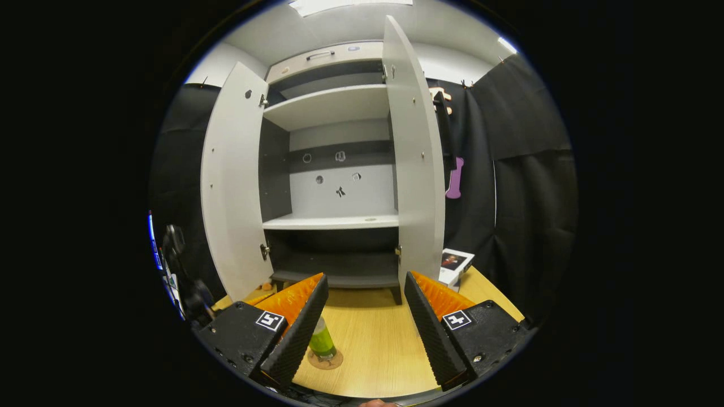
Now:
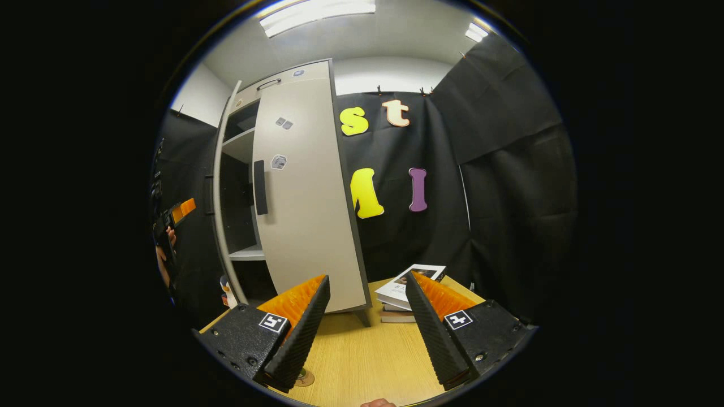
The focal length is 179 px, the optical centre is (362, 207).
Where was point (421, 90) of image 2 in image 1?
[462, 82]
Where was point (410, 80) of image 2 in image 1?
[453, 71]
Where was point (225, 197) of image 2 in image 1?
[265, 165]
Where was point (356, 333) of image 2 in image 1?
[387, 310]
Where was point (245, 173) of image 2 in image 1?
[286, 141]
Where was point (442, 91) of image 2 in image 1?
[482, 87]
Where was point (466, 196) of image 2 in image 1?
[496, 191]
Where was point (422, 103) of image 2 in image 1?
[463, 95]
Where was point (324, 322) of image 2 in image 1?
[354, 297]
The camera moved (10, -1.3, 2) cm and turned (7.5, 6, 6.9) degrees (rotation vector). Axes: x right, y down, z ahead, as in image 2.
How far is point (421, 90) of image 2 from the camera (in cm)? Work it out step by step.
Same point in image 1: (462, 82)
Lens distortion: too large to triangulate
Estimated depth ≈ 120.1 cm
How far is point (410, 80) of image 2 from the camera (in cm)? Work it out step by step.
Same point in image 1: (453, 71)
Lens distortion: too large to triangulate
Estimated depth ≈ 124.0 cm
